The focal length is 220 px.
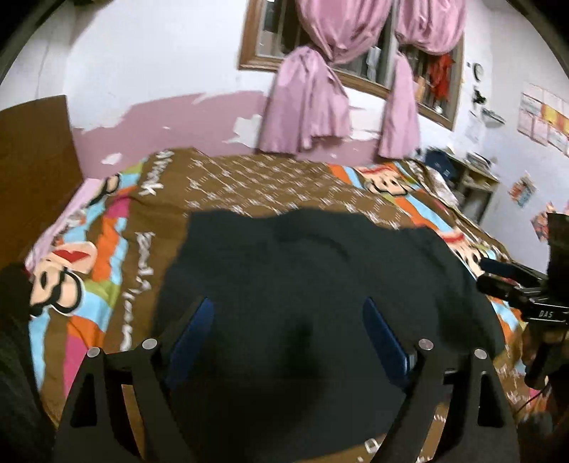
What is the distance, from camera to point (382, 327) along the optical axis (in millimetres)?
86

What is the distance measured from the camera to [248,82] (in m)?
0.81

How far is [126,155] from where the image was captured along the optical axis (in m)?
0.80

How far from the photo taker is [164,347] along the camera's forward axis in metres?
0.07

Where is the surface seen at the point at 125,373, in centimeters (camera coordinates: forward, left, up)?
(5.1, 5.7, -4.8)

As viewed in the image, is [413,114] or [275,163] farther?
[413,114]

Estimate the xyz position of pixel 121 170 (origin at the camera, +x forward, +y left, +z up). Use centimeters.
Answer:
(82.1, 82.3, 34.3)

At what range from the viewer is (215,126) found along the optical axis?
0.89 metres

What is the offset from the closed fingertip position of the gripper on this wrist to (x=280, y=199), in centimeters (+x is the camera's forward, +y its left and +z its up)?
(48.8, 1.4, 14.6)

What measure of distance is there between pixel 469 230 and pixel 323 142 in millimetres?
928

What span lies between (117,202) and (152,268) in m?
0.38

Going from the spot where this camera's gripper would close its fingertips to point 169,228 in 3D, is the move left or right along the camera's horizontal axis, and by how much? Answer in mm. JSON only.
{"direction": "left", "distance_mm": 262}

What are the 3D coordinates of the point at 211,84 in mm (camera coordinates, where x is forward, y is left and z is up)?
(762, 334, 692)

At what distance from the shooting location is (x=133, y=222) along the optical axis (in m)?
0.48

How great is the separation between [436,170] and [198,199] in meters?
1.48

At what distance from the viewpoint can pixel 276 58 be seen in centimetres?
77.1

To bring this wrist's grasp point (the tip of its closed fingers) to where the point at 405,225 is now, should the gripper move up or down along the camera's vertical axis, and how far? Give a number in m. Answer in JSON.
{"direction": "up", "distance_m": 0.073}

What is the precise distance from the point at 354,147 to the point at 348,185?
0.67m

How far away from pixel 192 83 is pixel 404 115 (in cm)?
120.3

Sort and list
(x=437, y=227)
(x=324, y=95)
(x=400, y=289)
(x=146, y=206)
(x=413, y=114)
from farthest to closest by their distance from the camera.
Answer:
(x=413, y=114) → (x=324, y=95) → (x=437, y=227) → (x=146, y=206) → (x=400, y=289)

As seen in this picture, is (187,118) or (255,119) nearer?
(187,118)

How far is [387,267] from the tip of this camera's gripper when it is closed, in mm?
203

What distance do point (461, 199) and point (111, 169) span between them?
2.10 metres

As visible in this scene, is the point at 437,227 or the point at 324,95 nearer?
the point at 437,227

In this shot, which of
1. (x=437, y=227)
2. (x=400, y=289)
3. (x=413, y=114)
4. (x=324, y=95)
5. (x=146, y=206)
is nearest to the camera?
(x=400, y=289)

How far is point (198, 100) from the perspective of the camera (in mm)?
786

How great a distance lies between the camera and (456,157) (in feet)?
3.77
